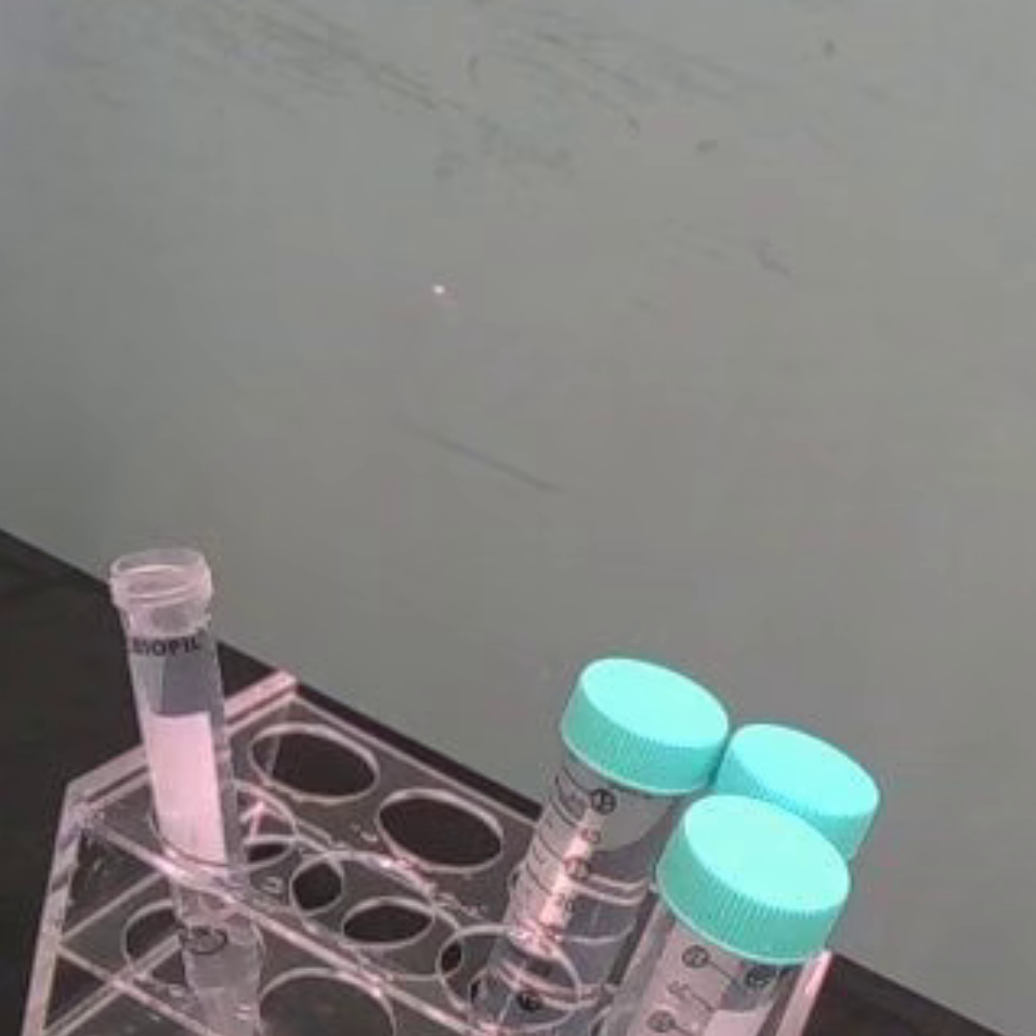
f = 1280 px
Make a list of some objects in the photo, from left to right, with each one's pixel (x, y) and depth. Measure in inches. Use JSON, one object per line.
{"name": "turquoise cap", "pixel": [641, 725], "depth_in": 10.1}
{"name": "turquoise cap", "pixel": [755, 878], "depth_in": 8.8}
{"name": "turquoise cap", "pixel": [797, 771], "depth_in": 10.3}

